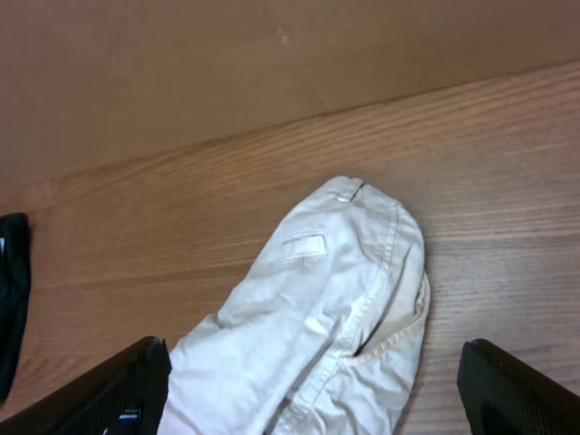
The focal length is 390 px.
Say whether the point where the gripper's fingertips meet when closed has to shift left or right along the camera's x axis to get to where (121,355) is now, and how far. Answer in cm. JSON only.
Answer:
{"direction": "left", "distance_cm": 4.0}

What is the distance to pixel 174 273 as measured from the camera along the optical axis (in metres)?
0.472

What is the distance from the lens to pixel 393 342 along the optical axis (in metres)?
0.307

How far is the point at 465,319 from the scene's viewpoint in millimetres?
333

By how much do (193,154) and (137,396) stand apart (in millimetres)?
454

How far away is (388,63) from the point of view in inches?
14.19

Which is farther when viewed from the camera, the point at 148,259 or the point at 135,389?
the point at 148,259

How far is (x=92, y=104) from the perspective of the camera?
1.358 feet

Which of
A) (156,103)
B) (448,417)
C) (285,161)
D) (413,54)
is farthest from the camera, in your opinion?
(285,161)

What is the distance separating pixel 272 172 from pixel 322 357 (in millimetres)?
222

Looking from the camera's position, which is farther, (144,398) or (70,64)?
(70,64)

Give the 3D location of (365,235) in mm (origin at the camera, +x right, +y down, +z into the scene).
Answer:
(63, 15, 324)

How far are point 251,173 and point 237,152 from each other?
3.7 centimetres

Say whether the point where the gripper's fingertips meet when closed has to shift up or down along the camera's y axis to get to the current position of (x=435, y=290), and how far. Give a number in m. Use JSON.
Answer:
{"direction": "down", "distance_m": 0.032}

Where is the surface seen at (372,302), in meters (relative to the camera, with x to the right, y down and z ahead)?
(0.065, 0.067, 0.306)

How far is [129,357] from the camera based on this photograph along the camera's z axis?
0.267ft

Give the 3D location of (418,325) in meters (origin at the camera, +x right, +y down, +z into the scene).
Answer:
(0.105, 0.088, 0.313)

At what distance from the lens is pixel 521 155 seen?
35.0 centimetres

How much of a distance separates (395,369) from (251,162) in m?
0.279

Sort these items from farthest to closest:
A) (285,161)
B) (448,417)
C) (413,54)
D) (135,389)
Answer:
(285,161) → (413,54) → (448,417) → (135,389)

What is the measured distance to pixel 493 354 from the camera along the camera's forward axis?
0.078m

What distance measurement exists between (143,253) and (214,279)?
0.114 meters

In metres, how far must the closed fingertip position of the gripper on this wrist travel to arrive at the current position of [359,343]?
0.225

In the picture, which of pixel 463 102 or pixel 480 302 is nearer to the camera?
pixel 480 302

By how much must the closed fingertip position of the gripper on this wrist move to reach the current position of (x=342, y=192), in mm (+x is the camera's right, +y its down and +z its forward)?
(42, -56, 253)

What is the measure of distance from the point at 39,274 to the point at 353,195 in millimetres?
472

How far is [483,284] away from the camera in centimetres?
33.4
